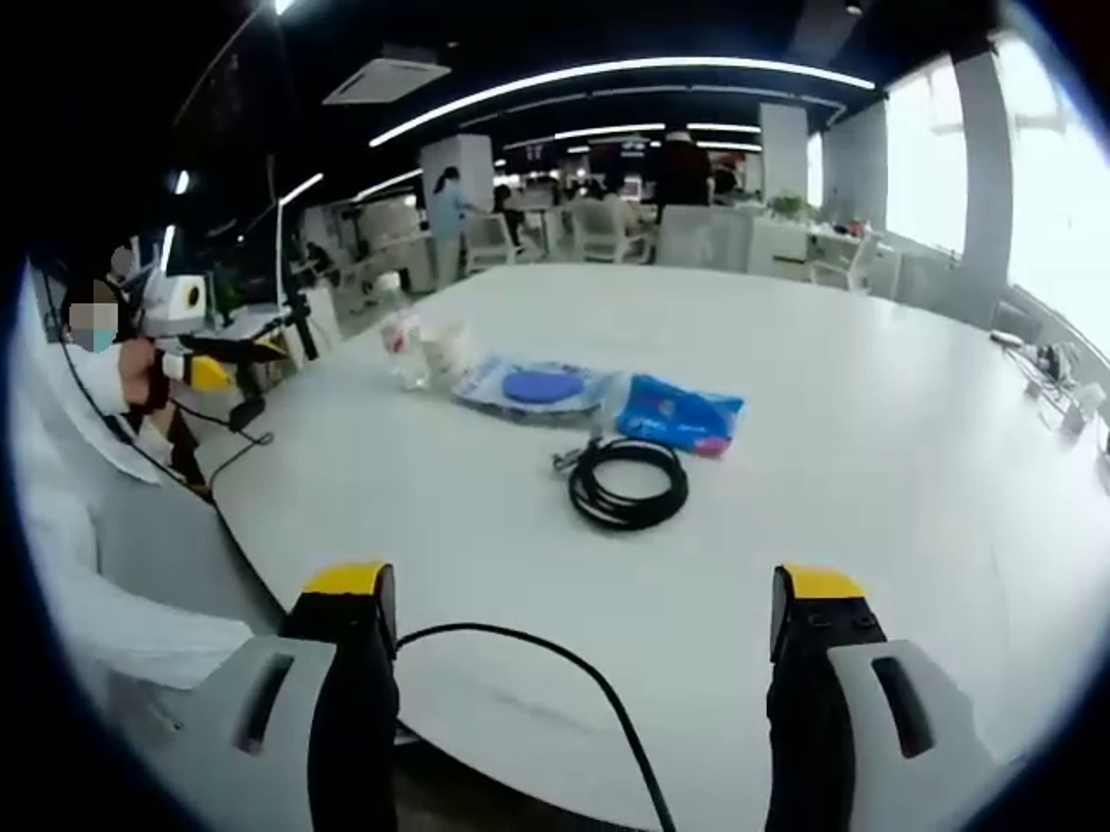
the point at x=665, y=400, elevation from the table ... 2 cm
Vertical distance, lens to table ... 25 cm
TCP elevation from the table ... 13 cm
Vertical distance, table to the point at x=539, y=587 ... 0 cm
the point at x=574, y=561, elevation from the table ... 0 cm
